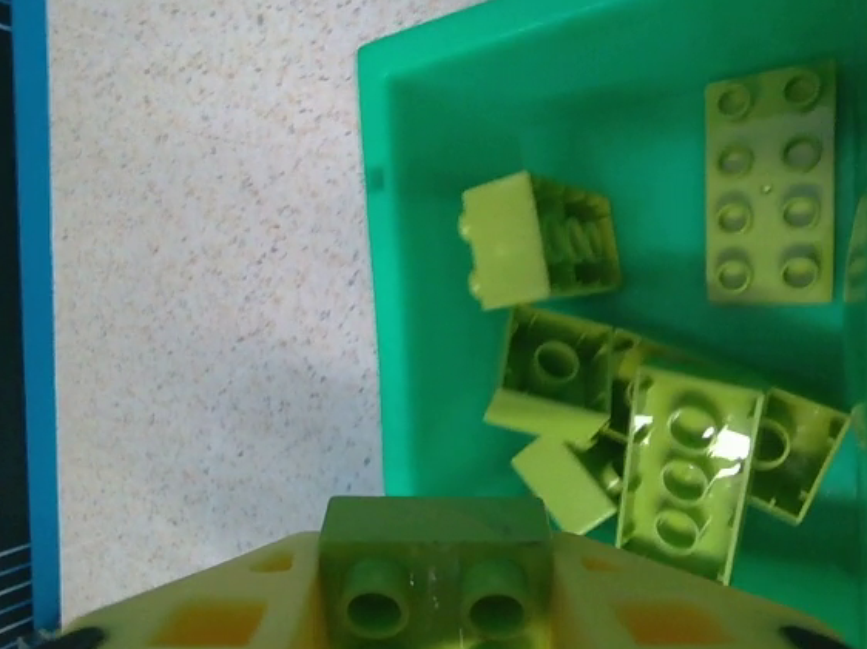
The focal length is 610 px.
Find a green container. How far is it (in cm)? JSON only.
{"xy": [571, 79], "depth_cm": 16.1}
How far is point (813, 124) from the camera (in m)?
0.16
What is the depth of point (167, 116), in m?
0.34
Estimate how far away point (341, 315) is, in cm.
27.8
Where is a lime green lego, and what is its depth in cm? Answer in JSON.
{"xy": [770, 121], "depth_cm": 16.4}
